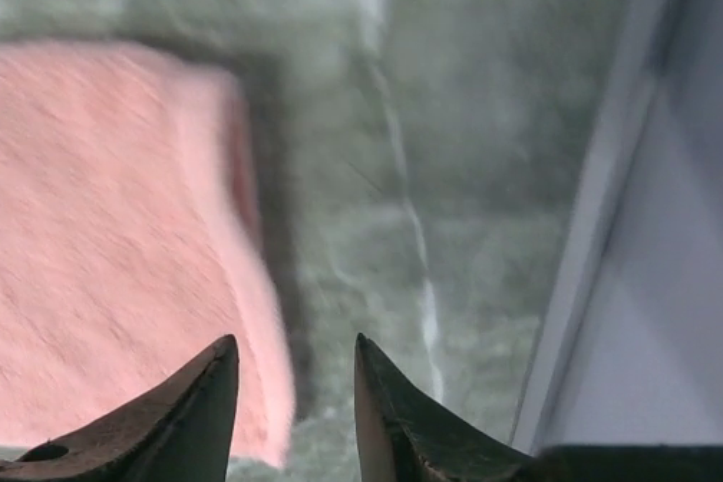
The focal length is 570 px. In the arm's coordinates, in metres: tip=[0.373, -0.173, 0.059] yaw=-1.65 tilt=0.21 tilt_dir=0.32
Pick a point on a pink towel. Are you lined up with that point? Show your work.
Pink towel: at (52, 228)
Spot straight below the gripper: (310, 247)
Gap right in the picture ≈ -0.084 m
Gap up in the picture ≈ 0.007 m
Picture right, in the arm's axes = (cos(yaw), sin(yaw)) = (cos(-1.65), sin(-1.65)) = (-0.079, -0.997)
Picture up, in the arm's axes = (-sin(yaw), cos(yaw)) = (0.997, -0.079)
Move = gap right * picture right + gap up * picture up = -0.084 * (-0.079, -0.997) + 0.007 * (0.997, -0.079) = (0.014, 0.083) m
New position = tip + move = (0.373, -0.173) + (0.014, 0.083) = (0.387, -0.090) m
Distance to move = sqrt(0.014^2 + 0.083^2) = 0.084 m
Lined up (within 0.02 m)? 0.084 >= 0.02, so no
